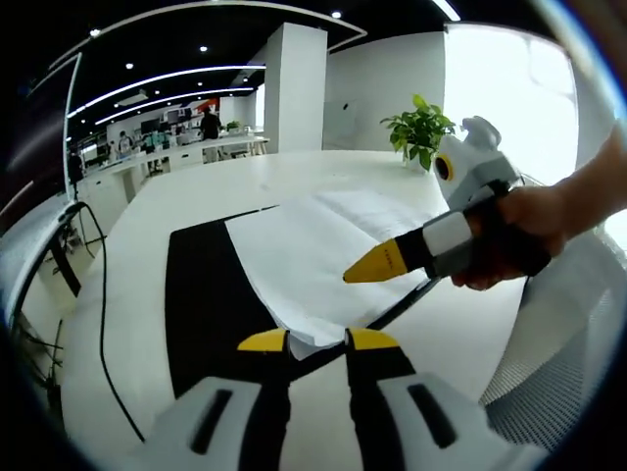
Measured in 3D, the distance from pixel (298, 113) to pixel (317, 108) is 0.35 metres.
From where the picture was taken, pixel (427, 152) is about 0.73 metres away.
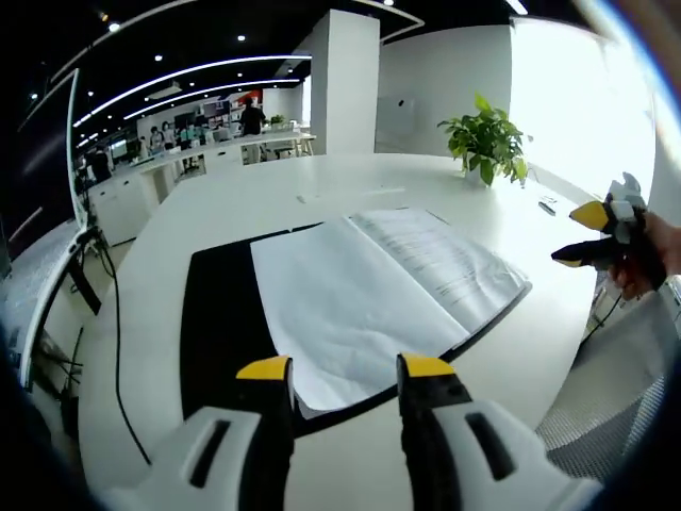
Measured in 3D, the distance from pixel (234, 183) to pixel (248, 151) is 3.85 metres.
From where the picture was taken, pixel (258, 133) is about 3.74 metres away.
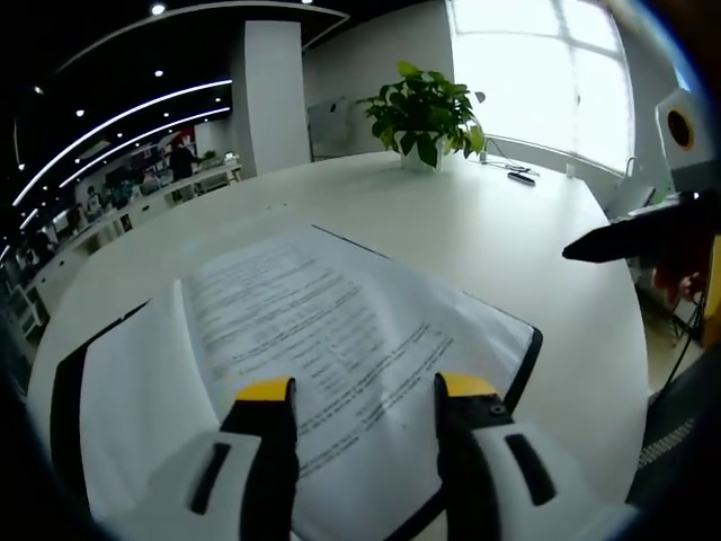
Measured in 3D, the distance from pixel (170, 343) to pixel (525, 142) is 2.36 metres.
From where the picture was taken, pixel (170, 343) is about 0.14 metres away.
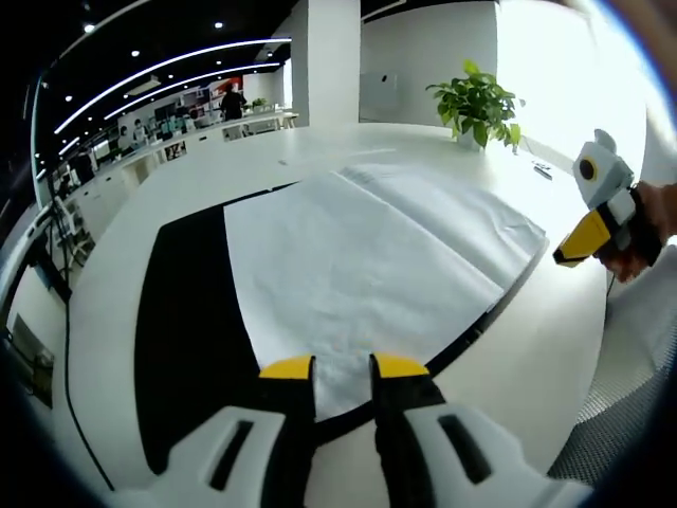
Measured in 3D, the distance from pixel (410, 87) to pixel (439, 79) is 0.46 metres.
From where the picture was taken, pixel (237, 143) is about 0.71 metres away.
